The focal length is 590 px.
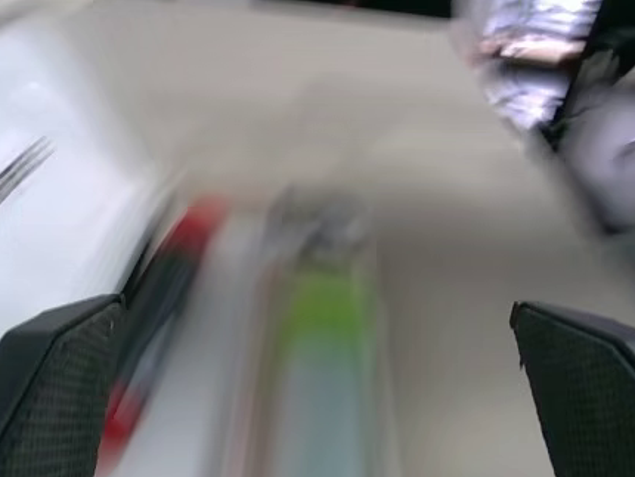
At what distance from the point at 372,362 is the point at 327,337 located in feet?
0.065

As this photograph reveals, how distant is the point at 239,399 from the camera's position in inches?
7.17

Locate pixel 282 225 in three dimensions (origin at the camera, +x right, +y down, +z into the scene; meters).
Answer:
(-0.017, -0.006, 0.279)

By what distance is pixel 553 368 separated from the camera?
90mm

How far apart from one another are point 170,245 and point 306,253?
0.199ft

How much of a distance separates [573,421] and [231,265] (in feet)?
0.580

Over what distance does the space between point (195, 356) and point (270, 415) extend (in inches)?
1.37

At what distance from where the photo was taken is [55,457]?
0.067 metres

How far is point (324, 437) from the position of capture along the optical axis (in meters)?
0.175

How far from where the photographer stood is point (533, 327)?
0.097 m

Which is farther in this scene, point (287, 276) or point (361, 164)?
point (361, 164)

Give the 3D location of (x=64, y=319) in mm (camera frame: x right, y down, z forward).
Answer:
(-35, 11, 78)

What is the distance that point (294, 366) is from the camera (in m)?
0.199

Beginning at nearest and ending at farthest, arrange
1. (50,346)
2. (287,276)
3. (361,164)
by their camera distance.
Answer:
(50,346)
(287,276)
(361,164)

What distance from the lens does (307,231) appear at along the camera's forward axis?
0.278 meters

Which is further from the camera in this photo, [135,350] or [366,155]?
[366,155]

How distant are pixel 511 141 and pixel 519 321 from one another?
1.165 feet

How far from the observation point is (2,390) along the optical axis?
6.2cm

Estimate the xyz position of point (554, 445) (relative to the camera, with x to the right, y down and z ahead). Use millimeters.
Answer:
(36, 32, 89)

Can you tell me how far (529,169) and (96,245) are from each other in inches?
11.22

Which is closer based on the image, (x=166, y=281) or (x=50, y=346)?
(x=50, y=346)

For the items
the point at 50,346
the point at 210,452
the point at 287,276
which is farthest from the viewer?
the point at 287,276

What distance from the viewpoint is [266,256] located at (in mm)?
254
